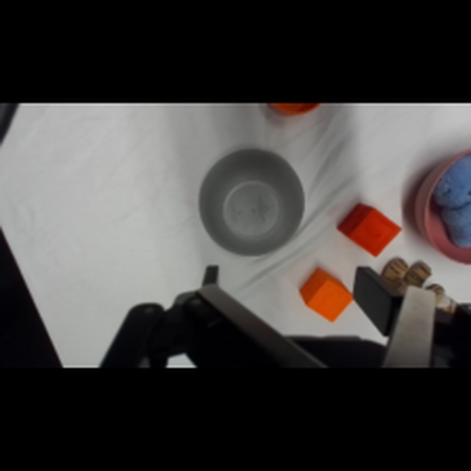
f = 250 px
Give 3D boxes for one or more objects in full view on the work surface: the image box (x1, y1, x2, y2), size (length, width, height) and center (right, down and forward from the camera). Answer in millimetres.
gray bowl: [200, 149, 305, 257]; [157, 154, 65]; [26, -50, 396] mm
orange cube: [339, 204, 402, 257]; [65, 58, 50]; [208, -13, 409] mm
orange cube: [301, 269, 353, 322]; [65, 63, 54]; [152, 97, 433] mm

